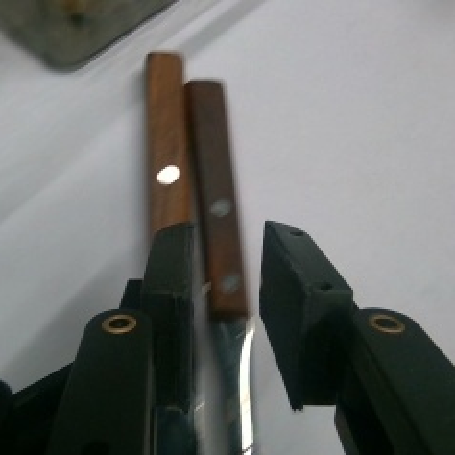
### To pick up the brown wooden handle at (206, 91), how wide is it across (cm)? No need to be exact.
1 cm

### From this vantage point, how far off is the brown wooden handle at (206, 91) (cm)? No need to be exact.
16 cm

